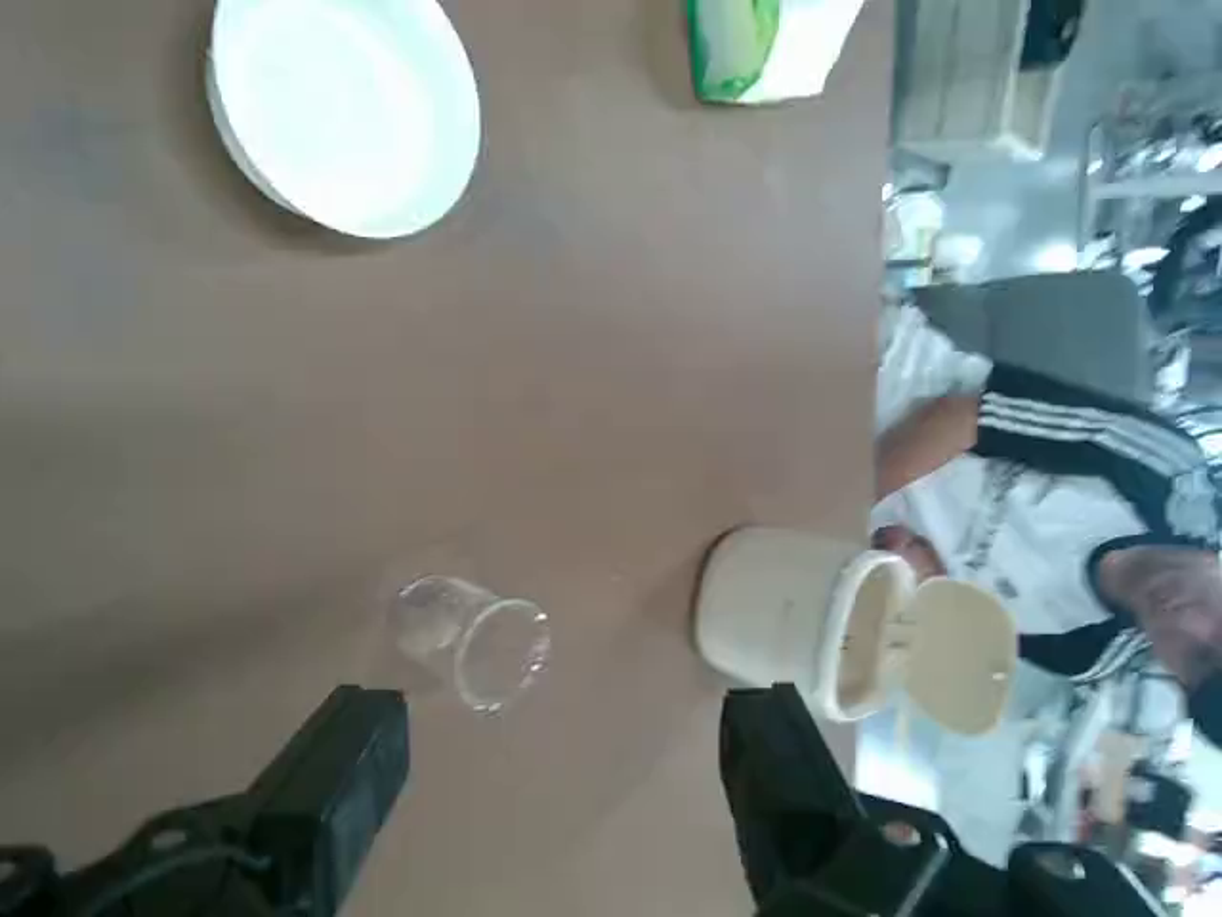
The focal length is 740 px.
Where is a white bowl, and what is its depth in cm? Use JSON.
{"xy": [346, 100], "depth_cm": 33.5}
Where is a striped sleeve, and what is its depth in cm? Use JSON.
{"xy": [1058, 428], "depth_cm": 109.0}
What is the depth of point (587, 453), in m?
0.505
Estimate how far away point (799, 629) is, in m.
0.541
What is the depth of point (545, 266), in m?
0.455
